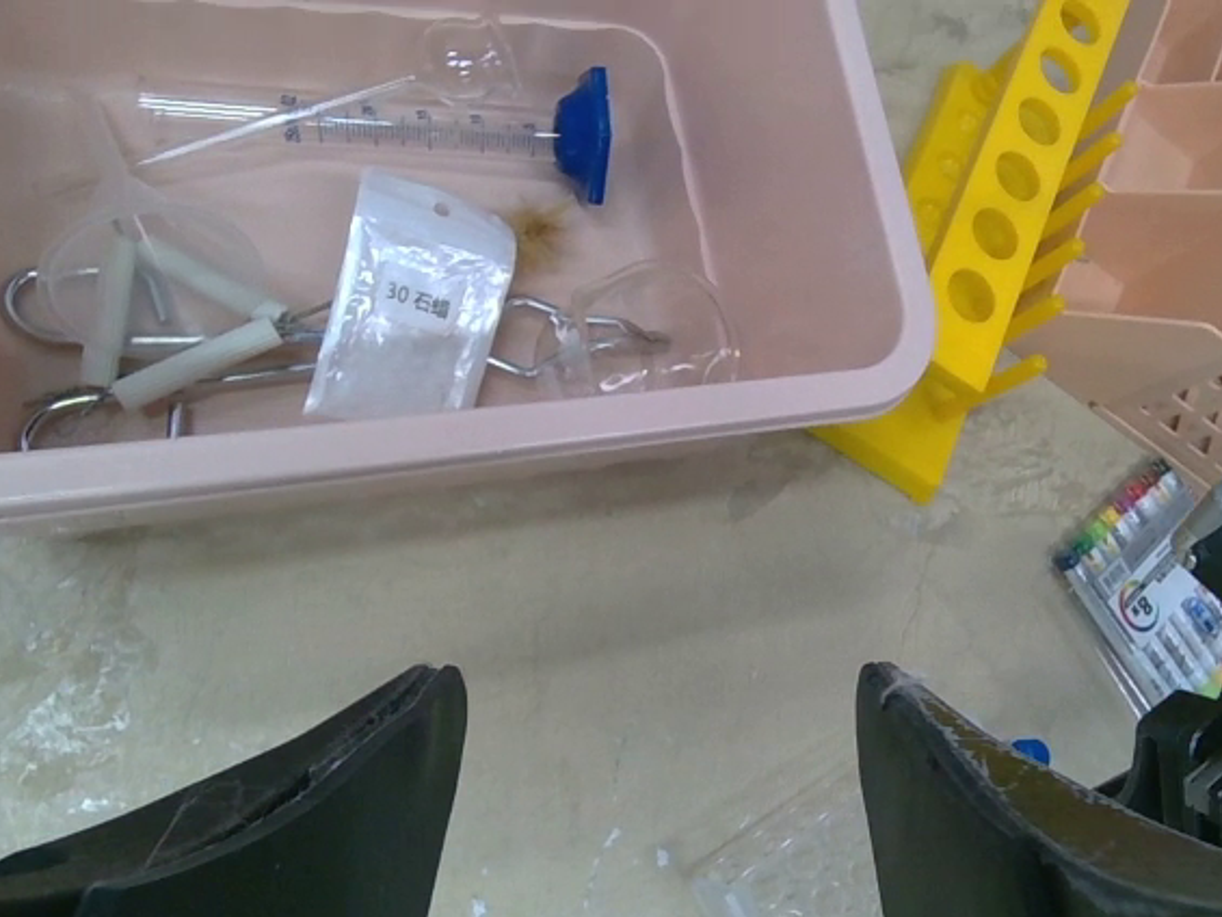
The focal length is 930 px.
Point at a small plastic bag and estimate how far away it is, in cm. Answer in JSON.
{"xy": [427, 264], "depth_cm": 33.4}
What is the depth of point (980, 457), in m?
0.455
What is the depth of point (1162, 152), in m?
0.509
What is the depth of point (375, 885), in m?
0.106
